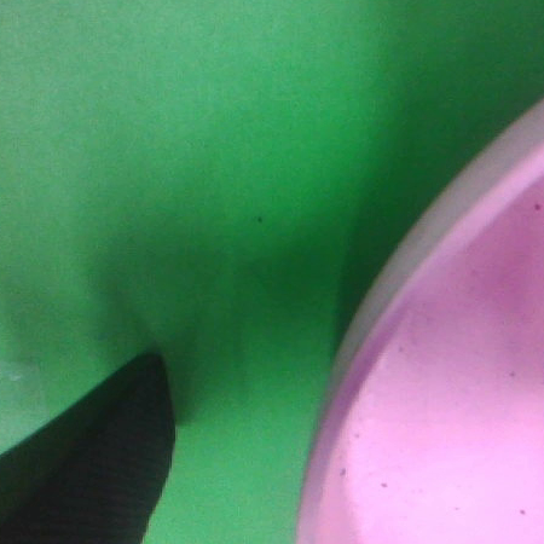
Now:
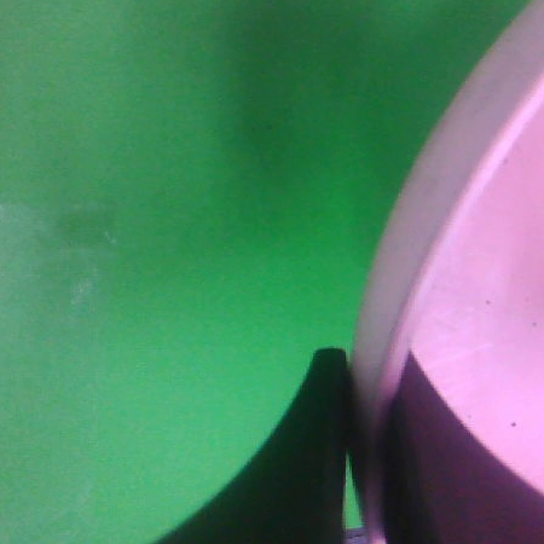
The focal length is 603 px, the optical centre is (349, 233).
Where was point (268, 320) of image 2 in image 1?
[282, 497]
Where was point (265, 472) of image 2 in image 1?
on the gripper
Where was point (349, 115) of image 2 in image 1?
[375, 197]
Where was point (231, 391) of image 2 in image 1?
out of view
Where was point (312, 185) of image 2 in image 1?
[322, 312]
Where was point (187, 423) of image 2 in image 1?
out of view
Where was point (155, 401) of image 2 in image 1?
out of view
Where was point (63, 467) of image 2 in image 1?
out of view
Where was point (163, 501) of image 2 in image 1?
out of view
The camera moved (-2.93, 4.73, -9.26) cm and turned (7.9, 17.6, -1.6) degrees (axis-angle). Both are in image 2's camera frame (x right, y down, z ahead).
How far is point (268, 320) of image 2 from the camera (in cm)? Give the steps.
Match in image 1: (282, 497)
Lens distortion: small
Without the rotation = (282, 497) rotated by (-7.9, -17.6, 1.6) degrees = (57, 630)
Shift in y = 630 − 320 = 310 px
Pixels from centre = 630 − 233 = 397 px
Depth = (focal length × move down − pixels from centre × move ahead) ÷ shift = (603 × 4.73 − 397 × (-9.26)) ÷ 310 = (2852.19 − (-3676.22)) ÷ 310 = 6528.41 ÷ 310 = 21.1 cm
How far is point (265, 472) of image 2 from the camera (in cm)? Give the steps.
Match in image 1: it moves with the camera, so can't triangulate
Estimated depth ≈ 7.7 cm
